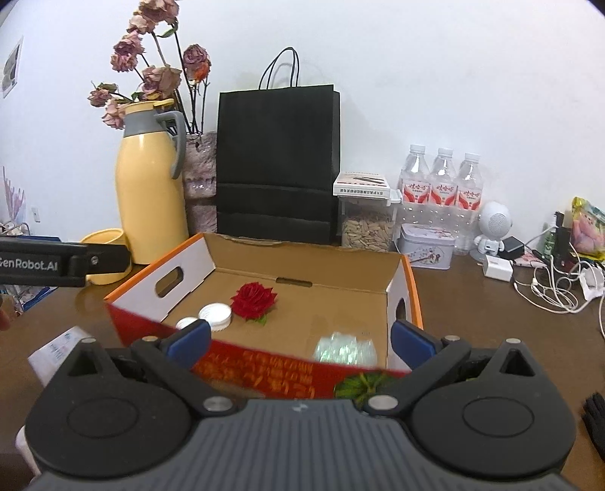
- What is the distance between the camera and pixel (279, 135)?
- around 505 millimeters
- Camera-to-pixel (112, 275) range?
- around 420 millimeters
- Estimate the distance between the camera and pixel (334, 65).
- around 515 millimeters
- distance camera pixel (266, 273)
- around 452 millimeters
- If you measured from the camera, would pixel (382, 51) or pixel (288, 297) be closer?
- pixel (288, 297)
- i need the depth for pixel (481, 247)
- around 538 millimeters
- If you stretched a string from pixel (334, 65) straight to pixel (481, 247), how long would it be?
- around 519 millimeters
- Work out how far pixel (279, 135) is from pixel (382, 51).
- around 303 millimeters
